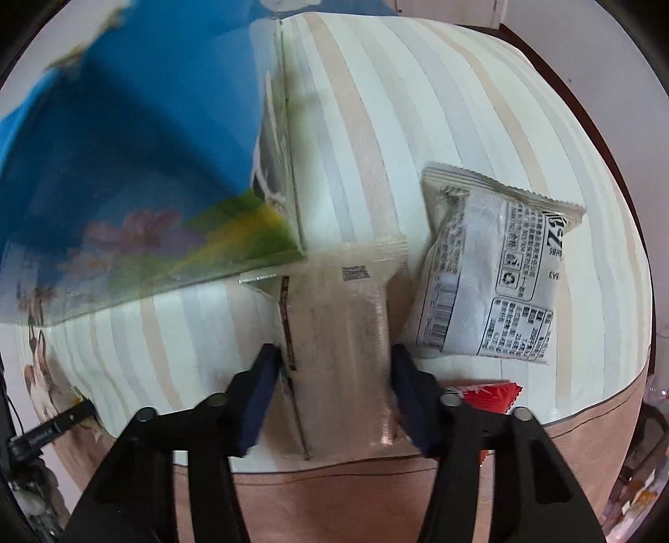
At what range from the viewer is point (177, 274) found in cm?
10.4

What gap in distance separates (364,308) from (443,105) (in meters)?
0.120

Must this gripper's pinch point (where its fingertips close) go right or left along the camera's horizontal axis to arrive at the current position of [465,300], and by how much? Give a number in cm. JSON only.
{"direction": "right", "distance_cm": 5.1}

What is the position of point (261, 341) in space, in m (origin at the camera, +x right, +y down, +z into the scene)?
(-0.034, 0.027, 0.116)

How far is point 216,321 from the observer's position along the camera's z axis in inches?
4.54

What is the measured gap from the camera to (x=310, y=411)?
104 mm

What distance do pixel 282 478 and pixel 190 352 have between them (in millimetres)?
88

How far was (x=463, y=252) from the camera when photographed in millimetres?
92

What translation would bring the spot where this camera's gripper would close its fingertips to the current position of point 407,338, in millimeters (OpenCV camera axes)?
(30, -13, -22)

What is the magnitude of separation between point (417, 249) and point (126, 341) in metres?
0.174

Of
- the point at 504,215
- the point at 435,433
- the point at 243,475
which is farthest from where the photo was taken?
the point at 243,475

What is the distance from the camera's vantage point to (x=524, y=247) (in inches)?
3.35

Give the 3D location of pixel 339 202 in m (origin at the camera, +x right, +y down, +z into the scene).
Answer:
(0.002, -0.038, 0.115)

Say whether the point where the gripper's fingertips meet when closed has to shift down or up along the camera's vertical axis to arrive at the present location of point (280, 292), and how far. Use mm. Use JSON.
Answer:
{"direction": "up", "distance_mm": 33}

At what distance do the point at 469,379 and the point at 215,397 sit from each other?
0.114 metres

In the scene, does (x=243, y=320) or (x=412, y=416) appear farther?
(x=243, y=320)

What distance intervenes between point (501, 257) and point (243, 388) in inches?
4.37

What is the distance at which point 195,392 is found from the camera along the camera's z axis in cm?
11.4

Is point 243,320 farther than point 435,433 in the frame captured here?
Yes

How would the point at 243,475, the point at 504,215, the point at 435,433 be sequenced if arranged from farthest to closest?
the point at 243,475 > the point at 504,215 > the point at 435,433

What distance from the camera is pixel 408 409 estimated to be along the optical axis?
0.085m

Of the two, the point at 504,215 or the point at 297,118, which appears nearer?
the point at 504,215

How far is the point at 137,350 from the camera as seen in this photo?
11.7cm

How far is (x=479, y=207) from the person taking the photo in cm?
9.1

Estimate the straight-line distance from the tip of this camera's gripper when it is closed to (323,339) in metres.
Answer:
0.031

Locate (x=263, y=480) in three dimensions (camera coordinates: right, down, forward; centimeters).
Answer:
(-4.2, 11.6, 11.6)

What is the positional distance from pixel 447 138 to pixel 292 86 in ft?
0.327
